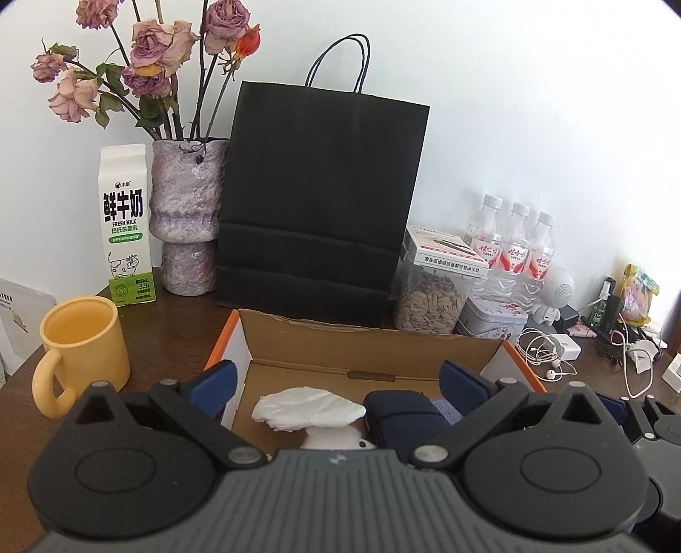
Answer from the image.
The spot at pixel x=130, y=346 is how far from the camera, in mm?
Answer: It's 335 millimeters away.
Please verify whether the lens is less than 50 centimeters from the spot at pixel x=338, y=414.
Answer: Yes
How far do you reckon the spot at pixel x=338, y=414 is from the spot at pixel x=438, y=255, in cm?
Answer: Somewhere around 22.4 centimeters.
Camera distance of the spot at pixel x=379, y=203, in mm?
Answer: Roughly 405 millimeters from the viewpoint.
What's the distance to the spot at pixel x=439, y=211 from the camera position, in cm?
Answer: Looks like 52.2 centimeters.
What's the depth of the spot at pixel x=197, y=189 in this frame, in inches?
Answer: Its depth is about 15.5 inches.
